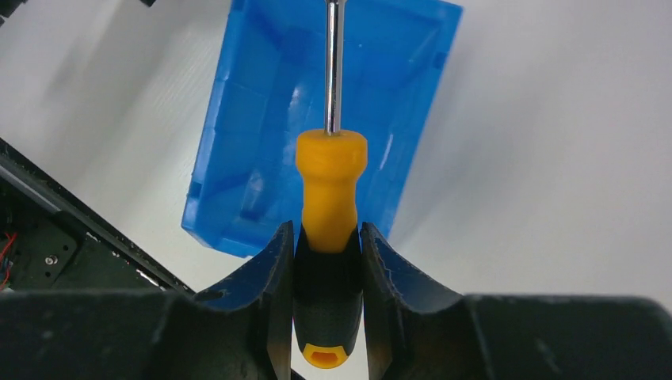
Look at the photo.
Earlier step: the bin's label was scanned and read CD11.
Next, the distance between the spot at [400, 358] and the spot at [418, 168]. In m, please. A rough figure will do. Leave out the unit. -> 0.31
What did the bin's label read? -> The bin's label read CD11.
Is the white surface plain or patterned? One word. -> Plain
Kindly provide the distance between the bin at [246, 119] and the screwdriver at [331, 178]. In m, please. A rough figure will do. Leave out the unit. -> 0.21
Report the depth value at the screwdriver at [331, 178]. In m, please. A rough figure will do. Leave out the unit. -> 0.12
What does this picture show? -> A black gripper holds a yellow and black screwdriver above an empty blue bin on a white surface.
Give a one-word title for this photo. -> Screwdriver
